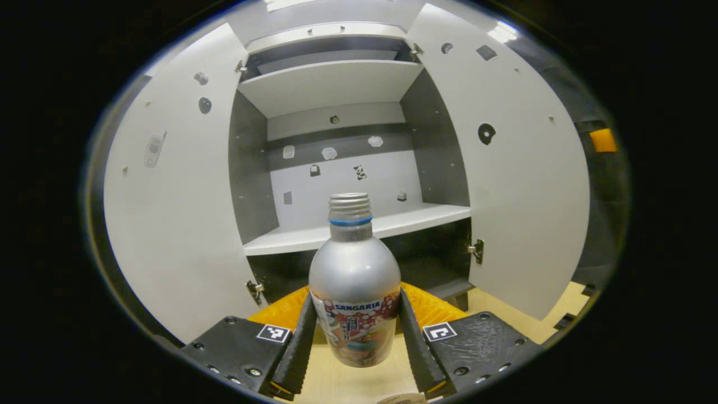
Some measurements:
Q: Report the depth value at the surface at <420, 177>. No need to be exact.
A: It's about 564 mm away.
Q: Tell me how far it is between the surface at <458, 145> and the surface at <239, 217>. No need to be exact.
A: Somewhere around 484 mm.
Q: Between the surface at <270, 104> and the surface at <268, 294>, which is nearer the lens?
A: The surface at <268, 294> is in front.
